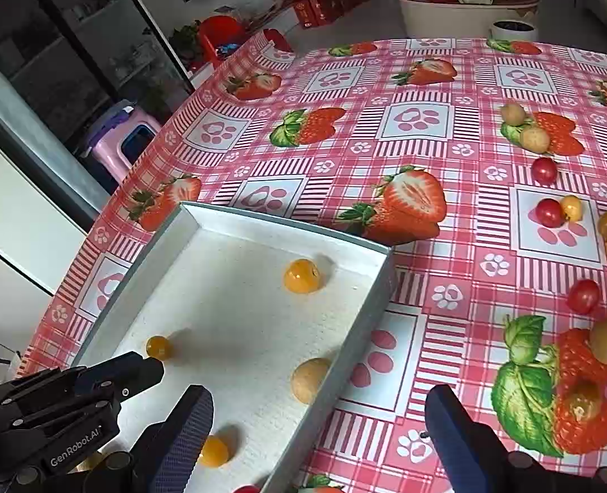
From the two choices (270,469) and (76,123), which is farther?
(76,123)

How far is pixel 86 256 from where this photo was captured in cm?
30.9

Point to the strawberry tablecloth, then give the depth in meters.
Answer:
(467, 232), 0.227 meters

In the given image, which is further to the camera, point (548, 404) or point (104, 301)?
point (104, 301)

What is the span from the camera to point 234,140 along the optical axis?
0.424 m

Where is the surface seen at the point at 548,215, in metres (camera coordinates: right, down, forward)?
(0.168, -0.029, 0.195)

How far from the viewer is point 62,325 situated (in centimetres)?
28.3

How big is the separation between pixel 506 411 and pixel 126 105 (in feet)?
5.082

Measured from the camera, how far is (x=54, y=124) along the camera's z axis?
124.2 cm

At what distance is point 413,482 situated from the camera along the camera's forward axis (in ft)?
0.469

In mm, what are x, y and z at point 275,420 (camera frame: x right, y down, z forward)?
(-18, 103, 188)

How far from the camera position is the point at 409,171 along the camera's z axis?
11.00 inches

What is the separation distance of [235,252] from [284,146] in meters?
0.149

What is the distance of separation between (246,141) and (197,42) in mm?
1960

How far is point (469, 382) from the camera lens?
0.544 ft

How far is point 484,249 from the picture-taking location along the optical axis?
0.213 meters

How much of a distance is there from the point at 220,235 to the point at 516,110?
0.992 feet

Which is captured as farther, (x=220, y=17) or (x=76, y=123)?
(x=220, y=17)
